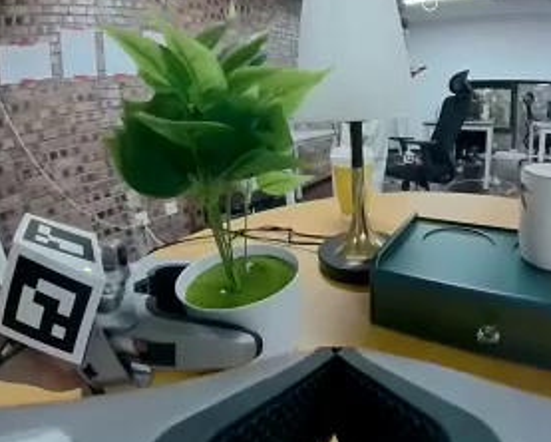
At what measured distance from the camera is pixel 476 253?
27.1 centimetres

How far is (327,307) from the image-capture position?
35.1cm

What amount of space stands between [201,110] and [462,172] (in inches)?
163.81

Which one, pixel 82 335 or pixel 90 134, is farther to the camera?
pixel 90 134

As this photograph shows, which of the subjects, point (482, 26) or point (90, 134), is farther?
point (482, 26)

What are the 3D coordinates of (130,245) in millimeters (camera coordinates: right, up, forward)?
(-1010, -176, 2087)

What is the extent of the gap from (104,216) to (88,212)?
0.108 metres

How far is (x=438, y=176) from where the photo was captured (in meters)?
2.002

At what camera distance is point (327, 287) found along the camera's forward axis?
0.388m

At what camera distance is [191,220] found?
2.427 metres

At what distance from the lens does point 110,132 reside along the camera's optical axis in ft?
6.105

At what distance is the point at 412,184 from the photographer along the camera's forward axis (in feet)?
7.495

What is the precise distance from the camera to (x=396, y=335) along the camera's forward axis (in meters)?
0.283

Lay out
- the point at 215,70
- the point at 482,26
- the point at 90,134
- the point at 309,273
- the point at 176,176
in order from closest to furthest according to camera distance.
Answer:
the point at 215,70, the point at 176,176, the point at 309,273, the point at 90,134, the point at 482,26

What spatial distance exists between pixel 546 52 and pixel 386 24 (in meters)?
5.241

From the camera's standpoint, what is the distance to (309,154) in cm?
319.7

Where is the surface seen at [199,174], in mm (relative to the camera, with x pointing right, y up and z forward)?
(-51, 31, 204)

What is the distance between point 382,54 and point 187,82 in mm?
217

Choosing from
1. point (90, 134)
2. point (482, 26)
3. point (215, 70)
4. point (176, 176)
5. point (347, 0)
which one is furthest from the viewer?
point (482, 26)

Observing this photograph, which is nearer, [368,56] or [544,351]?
[544,351]

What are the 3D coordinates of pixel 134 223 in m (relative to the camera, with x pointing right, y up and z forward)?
(-0.981, -0.026, 2.088)

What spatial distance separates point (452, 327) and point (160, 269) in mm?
275

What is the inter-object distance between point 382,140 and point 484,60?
3497 mm
